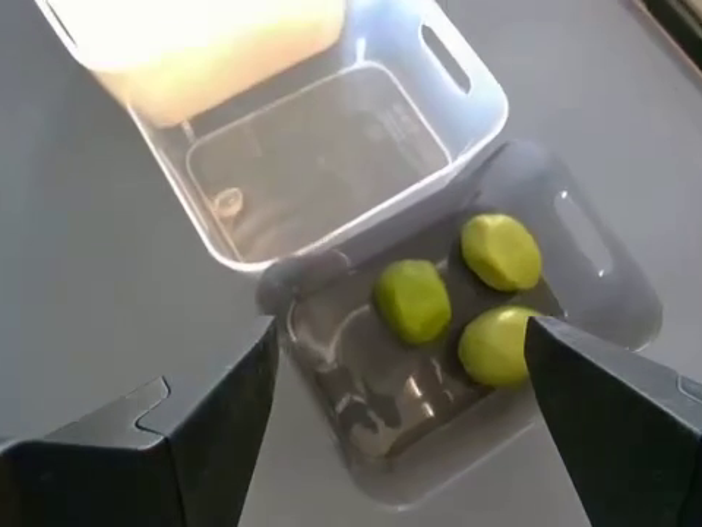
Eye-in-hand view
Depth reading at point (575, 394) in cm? 8.5
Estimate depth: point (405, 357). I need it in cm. 31.8
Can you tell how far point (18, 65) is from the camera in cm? 36.1
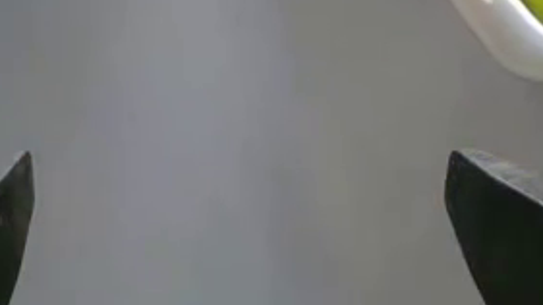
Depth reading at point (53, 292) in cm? 30.9
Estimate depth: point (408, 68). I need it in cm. 29.5
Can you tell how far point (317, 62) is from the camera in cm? 30.2
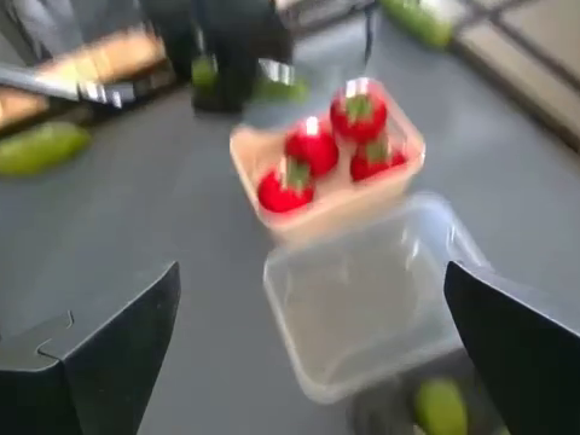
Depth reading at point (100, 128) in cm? 60.7
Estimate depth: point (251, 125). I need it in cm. 58.7
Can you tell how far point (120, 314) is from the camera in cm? 7.4
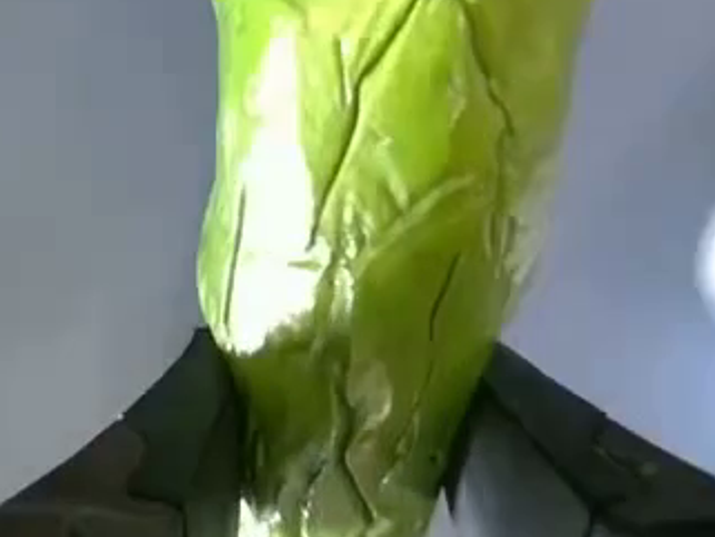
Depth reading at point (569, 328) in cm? 16.5
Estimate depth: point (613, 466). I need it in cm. 6.9
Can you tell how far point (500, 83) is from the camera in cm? 6.5
